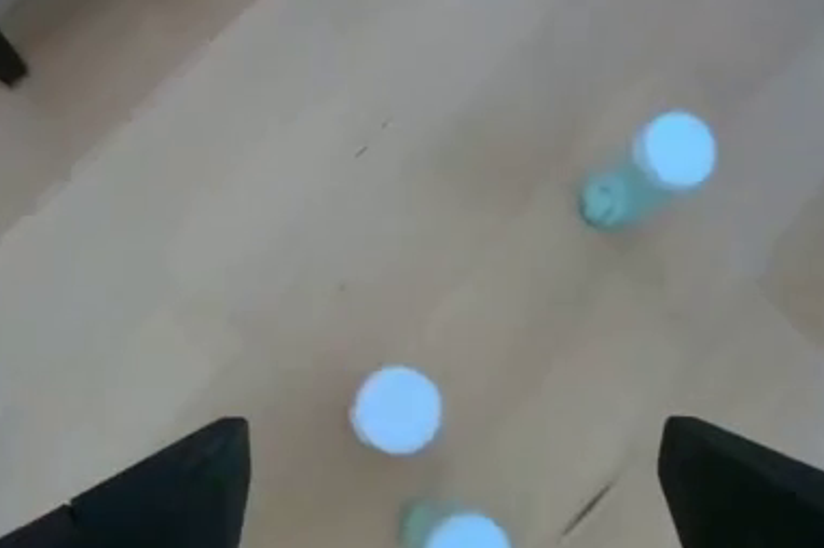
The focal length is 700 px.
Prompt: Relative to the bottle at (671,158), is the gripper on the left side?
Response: Yes

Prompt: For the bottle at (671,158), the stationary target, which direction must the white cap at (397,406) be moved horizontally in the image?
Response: right

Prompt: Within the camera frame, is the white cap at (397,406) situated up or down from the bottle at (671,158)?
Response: down

